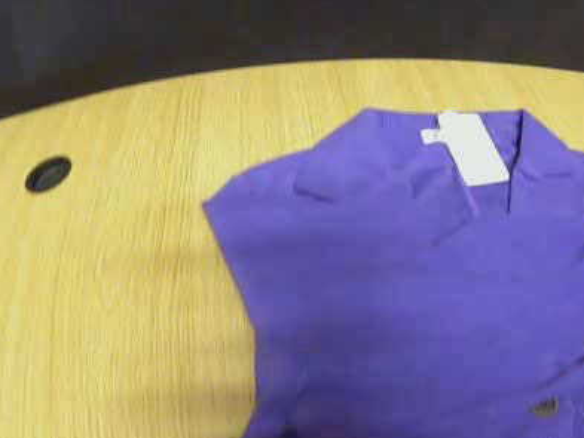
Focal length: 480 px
The surface at (390, 214) and the surface at (173, 363) sit about twenty-two centimetres from each other.
From the lens, the surface at (132, 342) is about thirty-four centimetres away.
The actual distance between the surface at (167, 28) and the surface at (504, 123) is close to thirty-seven centimetres.
As the crow flies, the surface at (553, 368) to the surface at (132, 342) is thirty-two centimetres.
From where the picture was taken, the surface at (390, 214) is about forty centimetres away.
From where the picture was taken, the surface at (167, 28) is about forty-six centimetres away.
Between the surface at (504, 123) and the surface at (60, 351), the one that comes first in depth is the surface at (60, 351).
The depth at the surface at (173, 363) is thirty-three centimetres.
